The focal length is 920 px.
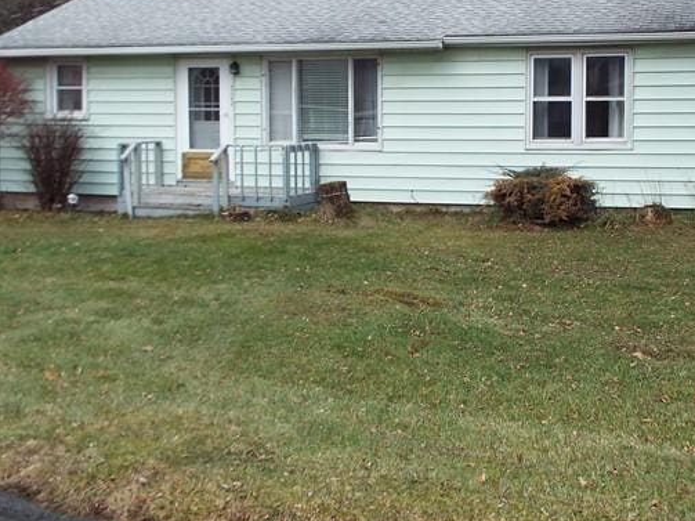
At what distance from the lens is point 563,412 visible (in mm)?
5169

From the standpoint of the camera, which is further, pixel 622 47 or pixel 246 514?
pixel 622 47

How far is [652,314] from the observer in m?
7.05

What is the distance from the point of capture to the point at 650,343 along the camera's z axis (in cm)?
633

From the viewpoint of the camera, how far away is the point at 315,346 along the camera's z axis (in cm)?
661

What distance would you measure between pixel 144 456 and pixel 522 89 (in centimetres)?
926

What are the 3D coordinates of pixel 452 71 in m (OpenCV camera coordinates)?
(1.52, -2.74, 13.09)

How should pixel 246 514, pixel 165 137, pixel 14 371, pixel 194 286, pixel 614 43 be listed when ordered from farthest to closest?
pixel 165 137
pixel 614 43
pixel 194 286
pixel 14 371
pixel 246 514

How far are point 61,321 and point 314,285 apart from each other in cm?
208

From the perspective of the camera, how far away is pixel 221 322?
7.35m

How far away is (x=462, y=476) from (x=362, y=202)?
979cm

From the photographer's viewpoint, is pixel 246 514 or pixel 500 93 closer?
pixel 246 514

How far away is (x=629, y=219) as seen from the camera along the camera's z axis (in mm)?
11669

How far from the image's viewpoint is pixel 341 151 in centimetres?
1398

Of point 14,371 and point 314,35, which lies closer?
point 14,371

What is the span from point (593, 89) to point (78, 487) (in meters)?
9.75

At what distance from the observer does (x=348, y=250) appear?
9954 millimetres

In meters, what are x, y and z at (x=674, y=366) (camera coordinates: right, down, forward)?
(2.11, 0.69, 5.80)

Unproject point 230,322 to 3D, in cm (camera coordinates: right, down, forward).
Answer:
(-88, 47, 733)

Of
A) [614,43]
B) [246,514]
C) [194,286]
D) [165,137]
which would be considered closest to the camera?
[246,514]

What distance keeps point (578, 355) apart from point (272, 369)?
79.8 inches

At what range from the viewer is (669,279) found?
8180mm

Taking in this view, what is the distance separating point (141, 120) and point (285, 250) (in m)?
6.01
